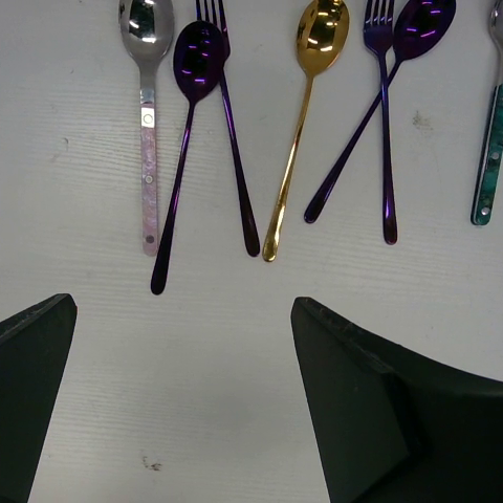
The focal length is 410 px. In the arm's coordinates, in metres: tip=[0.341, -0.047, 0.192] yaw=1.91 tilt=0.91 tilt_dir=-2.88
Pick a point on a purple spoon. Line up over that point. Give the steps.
Purple spoon: at (181, 157)
Spot straight below the gripper: (171, 283)
Gap right in the picture ≈ 0.008 m
Gap up in the picture ≈ 0.098 m
Picture right, in the arm's axes = (cos(yaw), sin(yaw)) = (cos(1.91), sin(1.91)) = (-0.333, 0.943)
Picture up, in the arm's axes = (-sin(yaw), cos(yaw)) = (-0.943, -0.333)
Move = gap right × picture right + gap up × picture up = 0.008 × (-0.333, 0.943) + 0.098 × (-0.943, -0.333) = (-0.095, -0.025) m
New position = tip + move = (0.341, -0.047) + (-0.095, -0.025) = (0.246, -0.072) m
Distance to move = √((-0.095)² + (-0.025)²) = 0.098 m
Lined up before the move (within 0.02 m)? 0.098 ≥ 0.02, so no
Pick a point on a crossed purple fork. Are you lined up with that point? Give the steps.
Crossed purple fork: at (385, 136)
Spot straight below the gripper: (171, 283)
Gap right in the picture ≈ 0.173 m
Gap up in the picture ≈ 0.119 m
Picture right, in the arm's axes = (cos(yaw), sin(yaw)) = (cos(1.91), sin(1.91)) = (-0.333, 0.943)
Picture up, in the arm's axes = (-sin(yaw), cos(yaw)) = (-0.943, -0.333)
Move = gap right × picture right + gap up × picture up = 0.173 × (-0.333, 0.943) + 0.119 × (-0.943, -0.333) = (-0.170, 0.124) m
New position = tip + move = (0.341, -0.047) + (-0.170, 0.124) = (0.171, 0.077) m
Distance to move = √((-0.170)² + 0.124²) = 0.210 m
Lined up (within 0.02 m)? 0.210 ≥ 0.02, so no
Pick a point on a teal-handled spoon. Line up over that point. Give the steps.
Teal-handled spoon: at (493, 146)
Spot straight below the gripper: (171, 283)
Gap right in the picture ≈ 0.260 m
Gap up in the picture ≈ 0.112 m
Picture right, in the arm's axes = (cos(yaw), sin(yaw)) = (cos(1.91), sin(1.91)) = (-0.333, 0.943)
Picture up, in the arm's axes = (-sin(yaw), cos(yaw)) = (-0.943, -0.333)
Move = gap right × picture right + gap up × picture up = 0.260 × (-0.333, 0.943) + 0.112 × (-0.943, -0.333) = (-0.192, 0.208) m
New position = tip + move = (0.341, -0.047) + (-0.192, 0.208) = (0.149, 0.161) m
Distance to move = √((-0.192)² + 0.208²) = 0.283 m
Lined up before the move (within 0.02 m)? 0.283 ≥ 0.02, so no
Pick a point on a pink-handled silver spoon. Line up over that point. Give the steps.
Pink-handled silver spoon: at (148, 157)
Spot straight below the gripper: (171, 283)
Gap right in the picture ≈ -0.018 m
Gap up in the picture ≈ 0.097 m
Picture right, in the arm's axes = (cos(yaw), sin(yaw)) = (cos(1.91), sin(1.91)) = (-0.333, 0.943)
Picture up, in the arm's axes = (-sin(yaw), cos(yaw)) = (-0.943, -0.333)
Move = gap right × picture right + gap up × picture up = -0.018 × (-0.333, 0.943) + 0.097 × (-0.943, -0.333) = (-0.085, -0.049) m
New position = tip + move = (0.341, -0.047) + (-0.085, -0.049) = (0.256, -0.096) m
Distance to move = √((-0.085)² + (-0.049)²) = 0.098 m
Lined up before the move (within 0.02 m)? 0.098 ≥ 0.02, so no
